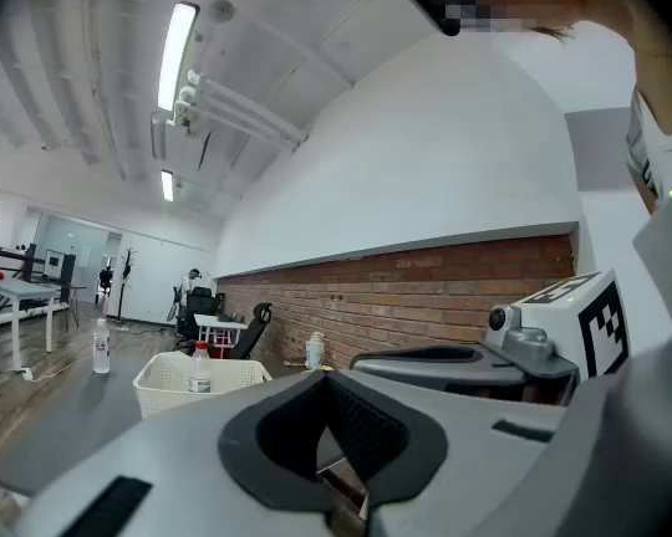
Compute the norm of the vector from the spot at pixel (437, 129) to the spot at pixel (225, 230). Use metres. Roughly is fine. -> Around 4.6m.
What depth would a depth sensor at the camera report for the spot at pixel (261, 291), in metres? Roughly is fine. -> Around 2.0m.
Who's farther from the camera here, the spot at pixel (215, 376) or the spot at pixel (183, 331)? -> The spot at pixel (183, 331).
